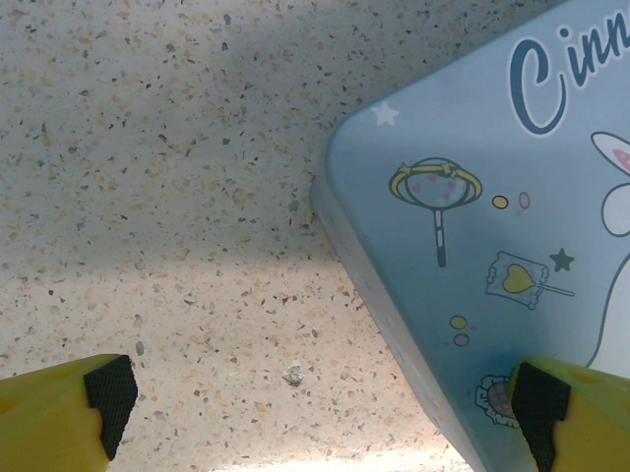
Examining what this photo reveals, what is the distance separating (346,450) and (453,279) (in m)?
0.110

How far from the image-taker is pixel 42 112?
15.3cm

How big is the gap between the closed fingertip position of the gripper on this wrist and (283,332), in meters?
0.069

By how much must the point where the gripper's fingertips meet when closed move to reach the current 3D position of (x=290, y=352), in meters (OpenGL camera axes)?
(-0.011, -0.015, -0.068)

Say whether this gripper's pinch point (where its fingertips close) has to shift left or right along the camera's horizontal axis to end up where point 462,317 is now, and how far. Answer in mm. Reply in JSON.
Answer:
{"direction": "right", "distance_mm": 33}

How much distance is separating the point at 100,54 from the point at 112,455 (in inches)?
5.86

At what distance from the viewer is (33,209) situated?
0.152m

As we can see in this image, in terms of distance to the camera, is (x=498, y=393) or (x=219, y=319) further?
(x=219, y=319)

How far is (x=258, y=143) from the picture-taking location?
0.161 m

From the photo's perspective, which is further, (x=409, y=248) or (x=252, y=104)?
(x=252, y=104)

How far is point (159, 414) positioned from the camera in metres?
0.155

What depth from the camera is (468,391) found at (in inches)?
3.60

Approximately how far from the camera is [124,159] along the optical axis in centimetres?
15.6

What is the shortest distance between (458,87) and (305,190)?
8.3 centimetres

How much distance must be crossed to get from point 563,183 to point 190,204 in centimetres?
13.0

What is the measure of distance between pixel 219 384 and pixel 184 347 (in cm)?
2.1

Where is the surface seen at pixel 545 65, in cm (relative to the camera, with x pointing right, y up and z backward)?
(5.7, 4.2, -9.3)

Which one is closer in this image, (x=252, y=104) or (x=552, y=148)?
(x=552, y=148)

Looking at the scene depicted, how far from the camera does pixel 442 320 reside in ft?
0.293

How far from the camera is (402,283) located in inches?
3.50

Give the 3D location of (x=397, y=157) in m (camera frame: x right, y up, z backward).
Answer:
(0.019, 0.018, -0.089)

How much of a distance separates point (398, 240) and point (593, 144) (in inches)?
2.17

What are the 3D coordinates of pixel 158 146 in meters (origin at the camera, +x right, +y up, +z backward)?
(-0.064, 0.037, -0.158)

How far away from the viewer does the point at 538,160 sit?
0.304 ft

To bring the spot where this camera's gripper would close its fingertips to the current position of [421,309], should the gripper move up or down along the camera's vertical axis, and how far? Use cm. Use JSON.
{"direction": "up", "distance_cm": 1.7}
